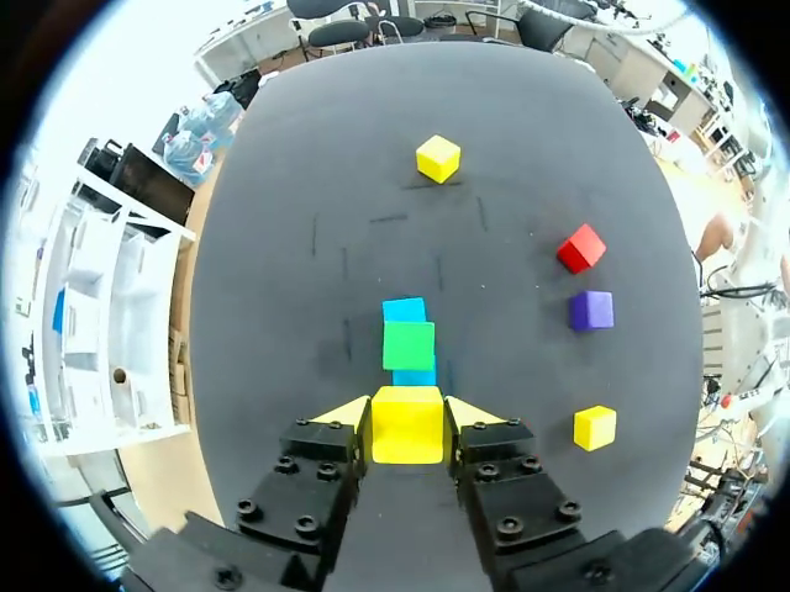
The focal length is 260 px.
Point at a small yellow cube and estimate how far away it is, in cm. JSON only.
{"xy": [407, 413], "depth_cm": 10.1}
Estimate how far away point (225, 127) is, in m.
1.047
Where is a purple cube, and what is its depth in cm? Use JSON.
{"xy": [590, 307], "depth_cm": 17.4}
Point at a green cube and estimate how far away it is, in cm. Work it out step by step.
Position in the image: (407, 339)
Edge pixels: (384, 346), (433, 346)
Size in pixels = 433 - 384 = 49 px
True size ~ 3.0 cm
Distance from the camera = focal length * true size / size in pixels = 260 * 3.0 / 49 = 15.9 cm
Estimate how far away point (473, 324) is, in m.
0.211
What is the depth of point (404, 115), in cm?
25.9
